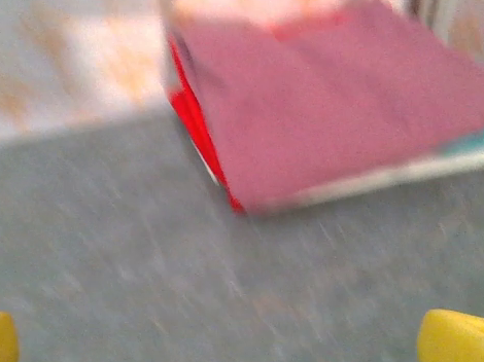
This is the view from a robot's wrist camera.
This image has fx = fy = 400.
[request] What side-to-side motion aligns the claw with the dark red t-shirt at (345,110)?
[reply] 4.1 in to the right
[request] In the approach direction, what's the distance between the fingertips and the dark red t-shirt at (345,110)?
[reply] 9.6 in
